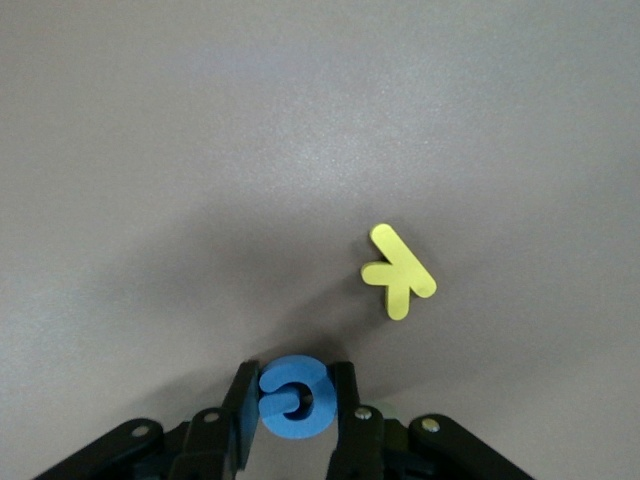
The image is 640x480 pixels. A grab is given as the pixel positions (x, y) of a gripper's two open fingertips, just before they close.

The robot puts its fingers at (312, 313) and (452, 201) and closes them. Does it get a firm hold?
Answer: Yes

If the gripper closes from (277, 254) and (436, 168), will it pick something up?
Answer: No

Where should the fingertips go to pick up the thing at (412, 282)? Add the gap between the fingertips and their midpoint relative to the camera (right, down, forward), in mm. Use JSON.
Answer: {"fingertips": [[331, 259], [460, 288]], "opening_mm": 51, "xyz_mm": [28, 12, 148]}

